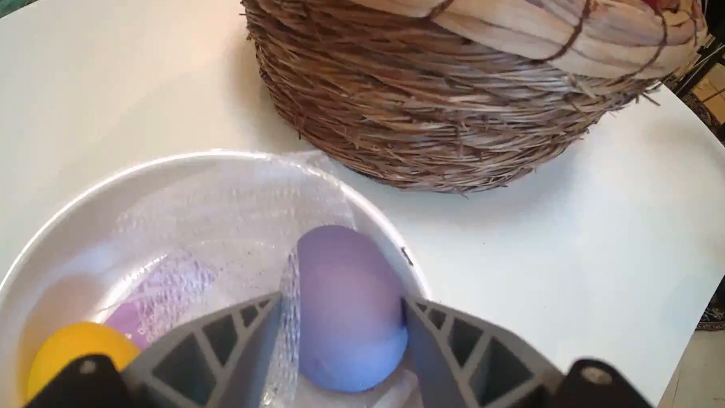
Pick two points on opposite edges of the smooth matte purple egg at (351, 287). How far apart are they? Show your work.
Physical size ≈ 5.5 cm
Endpoints: (350, 228), (355, 393)
Apparent size = √((355 - 350)² + (393 - 228)²) = 165 px
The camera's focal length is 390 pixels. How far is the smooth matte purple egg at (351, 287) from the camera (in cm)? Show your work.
Distance = focal length × physical size / apparent size = 390 × 5.5 / 165 = 13.0 cm
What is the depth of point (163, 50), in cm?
23.8
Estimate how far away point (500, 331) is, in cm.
9.2
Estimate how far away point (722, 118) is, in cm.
181.3
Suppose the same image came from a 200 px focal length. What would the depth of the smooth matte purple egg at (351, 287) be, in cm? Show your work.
Distance = focal length × physical size / apparent size = 200 × 5.5 / 165 = 6.7 cm
